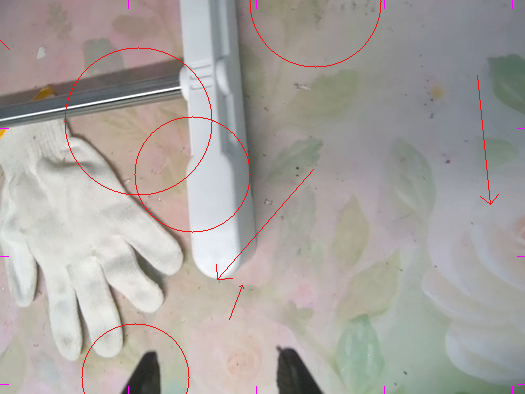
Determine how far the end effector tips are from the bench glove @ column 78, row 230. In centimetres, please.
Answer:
21.5 cm.
